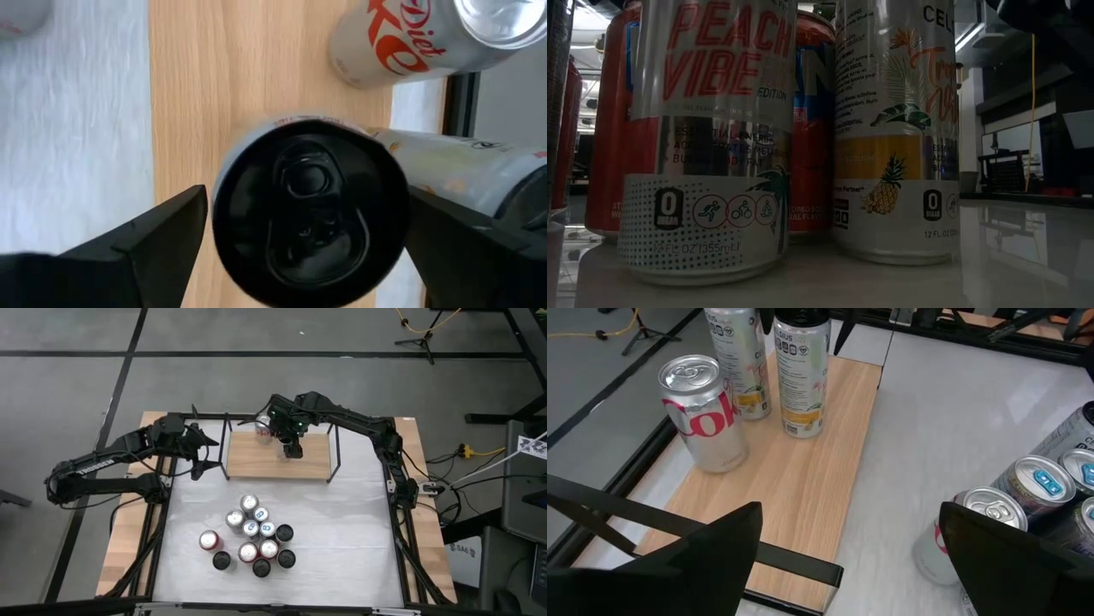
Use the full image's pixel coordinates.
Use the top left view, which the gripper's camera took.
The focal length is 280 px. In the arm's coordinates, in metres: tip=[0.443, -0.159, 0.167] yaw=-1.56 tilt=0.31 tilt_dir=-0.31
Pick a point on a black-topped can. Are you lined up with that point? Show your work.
Black-topped can: at (308, 205)
Spot straight below the gripper: (298, 201)
Gap right in the image: about -0.002 m
Gap up in the image: about 0.005 m
Image right, in the arm's axes = (cos(yaw), sin(yaw)) = (cos(-1.56), sin(-1.56)) = (0.011, -1.000)
Image up, in the arm's axes = (-sin(yaw), cos(yaw)) = (1.000, 0.011)
Move = gap right * image right + gap up * image up = -0.002 * (0.011, -1.000) + 0.005 * (1.000, 0.011) = (0.005, 0.002) m
New position = tip + move = (0.443, -0.159) + (0.005, 0.002) = (0.448, -0.157) m
Distance to move = sqrt(0.005^2 + 0.002^2) = 0.005 m
Lined up (within 0.02 m)? 0.005 < 0.02, so yes
